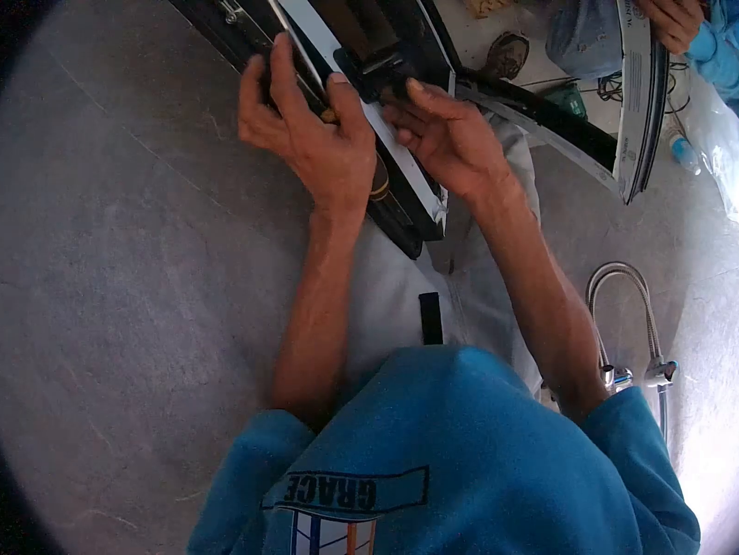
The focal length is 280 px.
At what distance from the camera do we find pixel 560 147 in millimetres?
371

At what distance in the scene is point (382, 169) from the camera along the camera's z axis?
0.253m

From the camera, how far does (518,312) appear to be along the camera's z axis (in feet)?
0.865

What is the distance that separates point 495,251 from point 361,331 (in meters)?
0.170

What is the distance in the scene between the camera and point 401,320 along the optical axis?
342 mm

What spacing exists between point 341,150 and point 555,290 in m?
0.221

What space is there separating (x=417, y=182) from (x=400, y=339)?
18.5cm

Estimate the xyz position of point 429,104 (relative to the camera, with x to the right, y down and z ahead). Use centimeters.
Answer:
(4.8, -14.6, 20.3)

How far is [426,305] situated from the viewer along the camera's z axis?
35.2 centimetres

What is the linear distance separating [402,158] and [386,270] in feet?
0.452

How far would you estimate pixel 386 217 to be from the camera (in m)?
0.348

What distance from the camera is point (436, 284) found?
39.1 centimetres

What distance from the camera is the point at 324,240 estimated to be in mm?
232

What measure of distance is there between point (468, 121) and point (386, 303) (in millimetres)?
223

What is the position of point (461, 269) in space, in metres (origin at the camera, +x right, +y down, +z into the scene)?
(0.142, -0.013, 0.423)

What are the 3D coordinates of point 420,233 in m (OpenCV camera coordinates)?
(0.067, -0.058, 0.366)

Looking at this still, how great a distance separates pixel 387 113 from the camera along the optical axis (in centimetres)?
24.2
